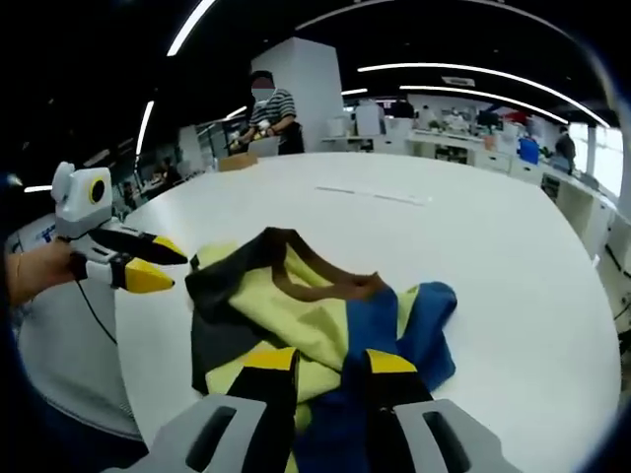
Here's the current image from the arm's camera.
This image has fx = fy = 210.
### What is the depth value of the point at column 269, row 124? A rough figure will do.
The camera is 138cm from the point at column 269, row 124.

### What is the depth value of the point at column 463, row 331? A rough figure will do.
The camera is 16cm from the point at column 463, row 331.

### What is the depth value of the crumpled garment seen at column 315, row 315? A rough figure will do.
The camera is 17cm from the crumpled garment seen at column 315, row 315.

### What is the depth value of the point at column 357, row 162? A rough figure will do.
The camera is 82cm from the point at column 357, row 162.

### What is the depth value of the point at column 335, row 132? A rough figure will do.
The camera is 237cm from the point at column 335, row 132.

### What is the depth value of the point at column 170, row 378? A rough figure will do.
The camera is 14cm from the point at column 170, row 378.

